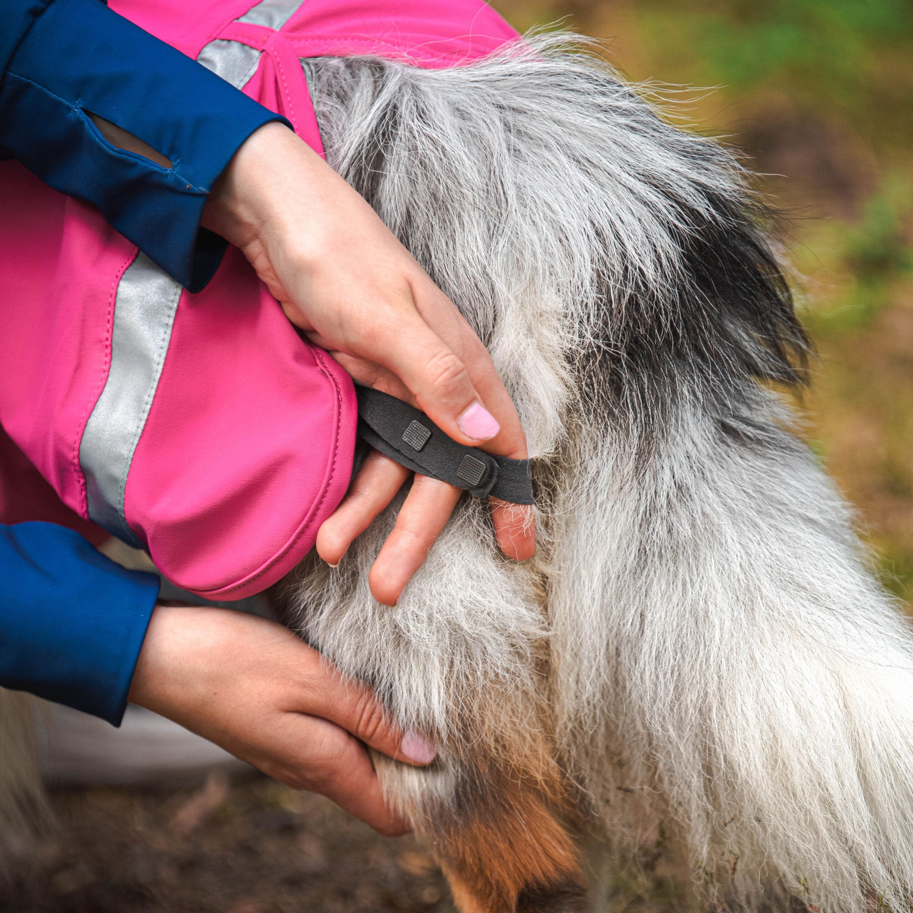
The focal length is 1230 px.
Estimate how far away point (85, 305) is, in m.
0.45
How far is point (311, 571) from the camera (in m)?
0.48
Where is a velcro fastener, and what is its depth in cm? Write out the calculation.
Position in the image: (437, 450)
Edges: (359, 410), (532, 498)
Span in the image = √((532 − 359)² + (498 − 410)²) = 194 px
Physical span ≈ 7.2 cm
Distance = focal length × physical span / span in the image = 1230 × 7.2 / 194 = 45.6 cm
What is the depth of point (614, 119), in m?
0.49
